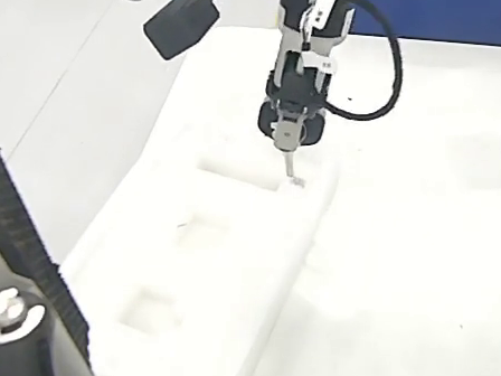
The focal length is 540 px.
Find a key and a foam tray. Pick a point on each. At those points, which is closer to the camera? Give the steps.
Key: at (291, 168), depth ≈ 57.6 cm
Foam tray: at (204, 287), depth ≈ 48.5 cm
Depths: 48.5 < 57.6
Closer: foam tray
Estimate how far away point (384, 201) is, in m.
0.59
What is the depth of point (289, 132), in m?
0.46
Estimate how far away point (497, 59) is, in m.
0.76
